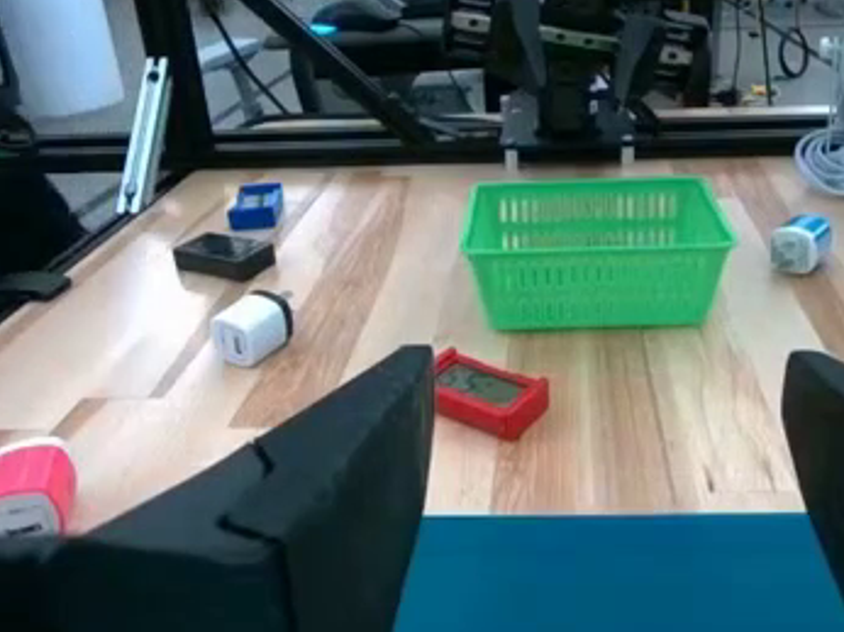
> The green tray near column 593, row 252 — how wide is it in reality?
13.7 cm
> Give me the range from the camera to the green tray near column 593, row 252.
42.2 cm
